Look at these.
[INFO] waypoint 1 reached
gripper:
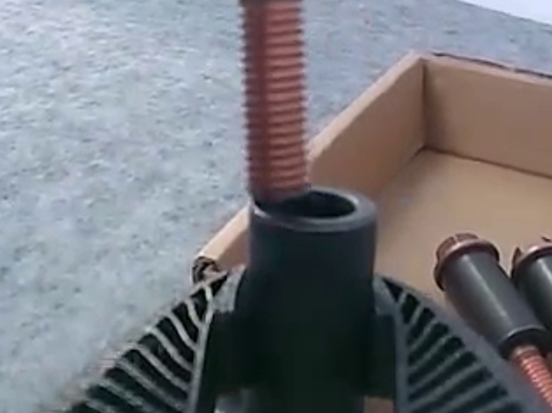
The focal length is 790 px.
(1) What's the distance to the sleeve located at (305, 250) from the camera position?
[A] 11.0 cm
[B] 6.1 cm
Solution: A
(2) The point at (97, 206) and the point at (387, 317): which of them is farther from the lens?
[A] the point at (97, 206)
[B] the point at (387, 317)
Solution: A
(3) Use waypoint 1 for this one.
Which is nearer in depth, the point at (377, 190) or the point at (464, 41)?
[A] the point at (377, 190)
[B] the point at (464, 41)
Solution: A
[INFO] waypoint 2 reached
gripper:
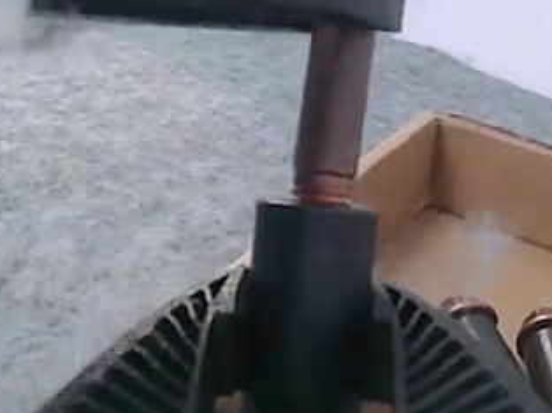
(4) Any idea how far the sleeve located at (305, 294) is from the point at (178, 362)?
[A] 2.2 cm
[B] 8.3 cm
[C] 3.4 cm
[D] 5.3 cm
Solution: A
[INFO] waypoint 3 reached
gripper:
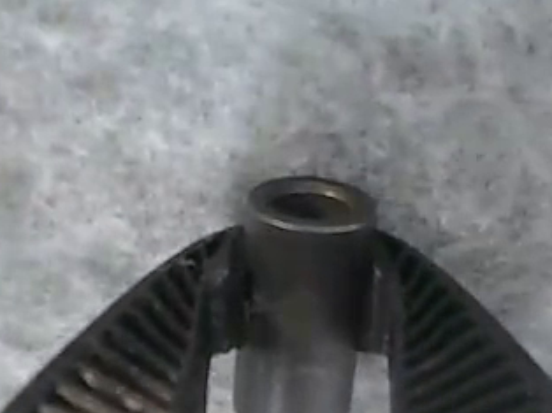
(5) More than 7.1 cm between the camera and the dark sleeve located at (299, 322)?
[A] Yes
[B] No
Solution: A
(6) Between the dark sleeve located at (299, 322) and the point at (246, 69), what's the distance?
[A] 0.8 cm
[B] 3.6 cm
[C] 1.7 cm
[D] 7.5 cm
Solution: B
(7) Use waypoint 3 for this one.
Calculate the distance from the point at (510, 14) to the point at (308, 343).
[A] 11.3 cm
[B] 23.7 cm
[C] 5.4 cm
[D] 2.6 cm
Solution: C
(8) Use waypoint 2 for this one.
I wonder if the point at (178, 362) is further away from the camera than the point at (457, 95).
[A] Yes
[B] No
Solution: B
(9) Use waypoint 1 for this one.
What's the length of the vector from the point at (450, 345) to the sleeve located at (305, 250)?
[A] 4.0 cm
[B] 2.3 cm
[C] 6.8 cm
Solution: B
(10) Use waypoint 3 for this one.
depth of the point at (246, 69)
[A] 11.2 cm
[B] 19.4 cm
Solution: A
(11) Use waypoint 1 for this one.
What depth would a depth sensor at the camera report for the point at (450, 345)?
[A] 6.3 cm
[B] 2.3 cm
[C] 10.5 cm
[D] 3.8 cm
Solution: C
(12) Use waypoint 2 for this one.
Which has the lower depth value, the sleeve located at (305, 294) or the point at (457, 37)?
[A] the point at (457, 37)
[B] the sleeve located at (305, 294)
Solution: B
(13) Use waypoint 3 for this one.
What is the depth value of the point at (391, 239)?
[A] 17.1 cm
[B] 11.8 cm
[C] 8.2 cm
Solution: B
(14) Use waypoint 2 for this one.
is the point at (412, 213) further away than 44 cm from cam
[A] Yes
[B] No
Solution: B
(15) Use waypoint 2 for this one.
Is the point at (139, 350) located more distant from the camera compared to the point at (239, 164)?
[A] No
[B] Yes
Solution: A
